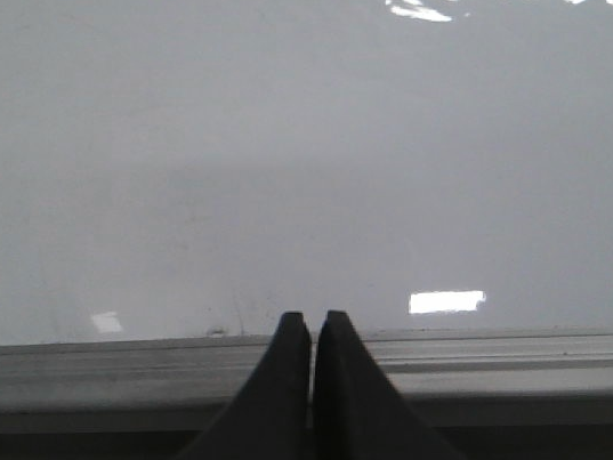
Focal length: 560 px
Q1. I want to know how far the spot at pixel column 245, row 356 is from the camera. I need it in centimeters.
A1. 20.2 cm

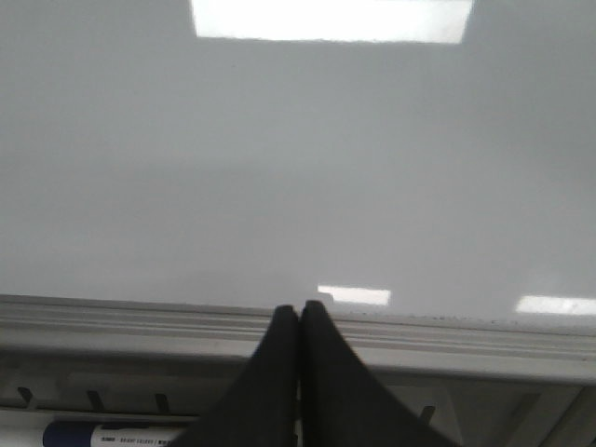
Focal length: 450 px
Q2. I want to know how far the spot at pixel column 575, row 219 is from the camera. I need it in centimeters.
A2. 19.6 cm

